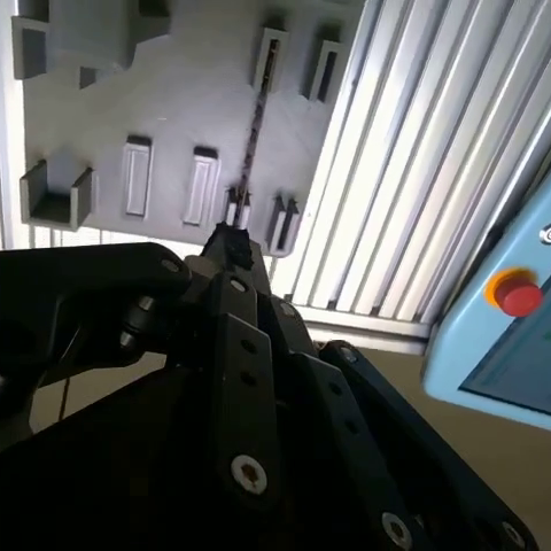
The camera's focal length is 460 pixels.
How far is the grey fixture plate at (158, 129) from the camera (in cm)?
31.9
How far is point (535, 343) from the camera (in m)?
0.379
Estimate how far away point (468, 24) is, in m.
0.286
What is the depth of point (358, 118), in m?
0.317
